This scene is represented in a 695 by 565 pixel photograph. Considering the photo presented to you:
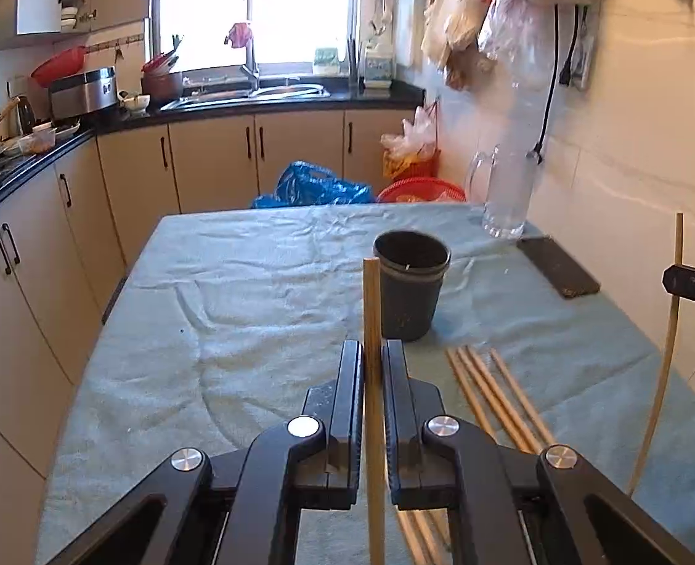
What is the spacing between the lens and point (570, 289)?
49.1 cm

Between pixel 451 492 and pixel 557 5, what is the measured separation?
0.92m

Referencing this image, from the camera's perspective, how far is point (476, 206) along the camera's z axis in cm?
73.6

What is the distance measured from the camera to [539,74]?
66.6 cm

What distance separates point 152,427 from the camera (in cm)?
30.5

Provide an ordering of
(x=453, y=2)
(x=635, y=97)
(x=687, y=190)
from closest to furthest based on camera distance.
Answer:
(x=687, y=190), (x=635, y=97), (x=453, y=2)

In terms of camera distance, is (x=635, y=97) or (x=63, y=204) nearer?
(x=635, y=97)

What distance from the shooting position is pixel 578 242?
69.9 cm

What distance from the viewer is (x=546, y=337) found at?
421mm

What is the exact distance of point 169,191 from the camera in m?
1.49

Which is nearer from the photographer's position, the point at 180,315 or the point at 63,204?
the point at 180,315

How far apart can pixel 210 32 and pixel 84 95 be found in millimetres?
847

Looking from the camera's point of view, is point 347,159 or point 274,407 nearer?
point 274,407

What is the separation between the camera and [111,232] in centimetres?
149.2

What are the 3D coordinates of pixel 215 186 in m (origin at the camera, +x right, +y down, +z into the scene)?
(-0.569, -0.398, 1.516)

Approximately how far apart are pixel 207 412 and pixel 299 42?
6.621 feet

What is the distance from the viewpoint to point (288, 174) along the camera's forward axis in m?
1.07

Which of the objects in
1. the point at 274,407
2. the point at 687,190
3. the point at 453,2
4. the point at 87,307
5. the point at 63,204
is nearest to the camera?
the point at 274,407

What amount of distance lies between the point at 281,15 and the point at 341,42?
1.210 ft

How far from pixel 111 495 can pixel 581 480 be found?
1.113 ft

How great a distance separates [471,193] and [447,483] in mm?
1212

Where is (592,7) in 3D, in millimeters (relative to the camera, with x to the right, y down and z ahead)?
(479, -538, 482)

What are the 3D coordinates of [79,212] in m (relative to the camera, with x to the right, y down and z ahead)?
(-1.055, -0.246, 1.197)
